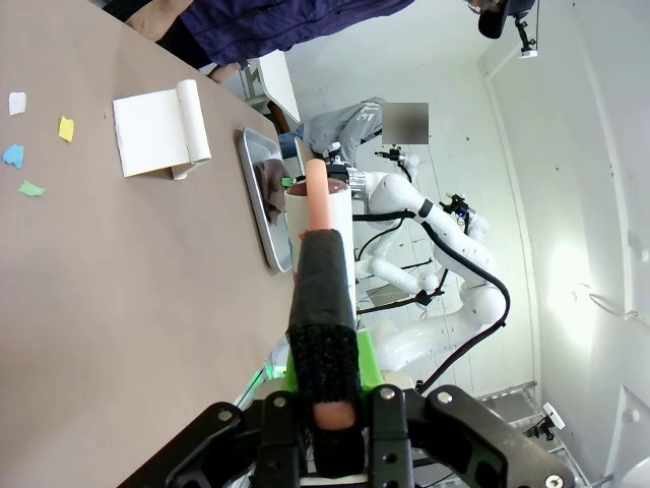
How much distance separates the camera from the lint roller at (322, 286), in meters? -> 0.11
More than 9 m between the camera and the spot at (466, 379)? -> no
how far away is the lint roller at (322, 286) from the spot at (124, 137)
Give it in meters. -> 0.40
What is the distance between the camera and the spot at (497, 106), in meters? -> 3.46
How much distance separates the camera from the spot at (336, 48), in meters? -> 3.13
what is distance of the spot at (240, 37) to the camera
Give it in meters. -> 0.68
